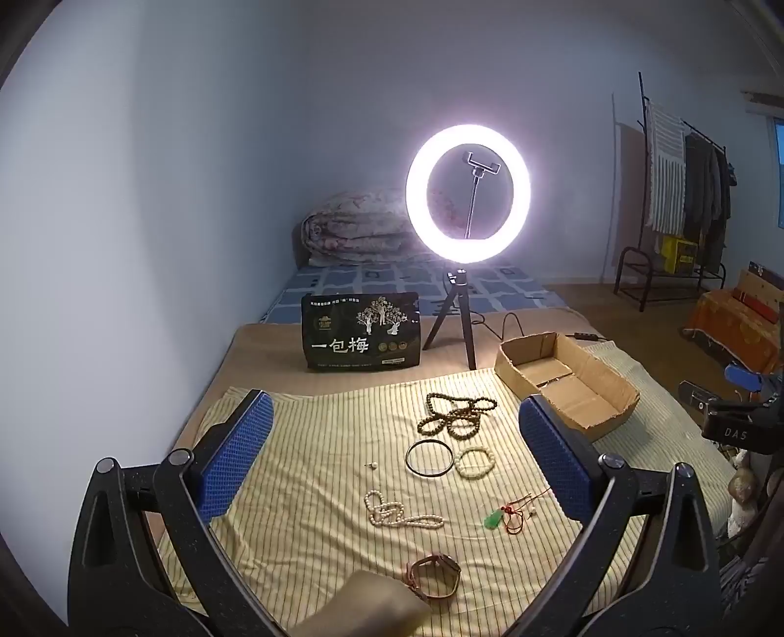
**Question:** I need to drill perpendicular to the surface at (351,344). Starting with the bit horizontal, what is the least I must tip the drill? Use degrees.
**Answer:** approximately 23 degrees

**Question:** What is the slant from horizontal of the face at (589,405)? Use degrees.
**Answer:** approximately 4 degrees

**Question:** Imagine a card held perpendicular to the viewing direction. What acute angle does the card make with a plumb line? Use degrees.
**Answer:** approximately 25 degrees

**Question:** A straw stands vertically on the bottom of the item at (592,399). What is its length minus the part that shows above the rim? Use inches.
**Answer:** approximately 2.2 in

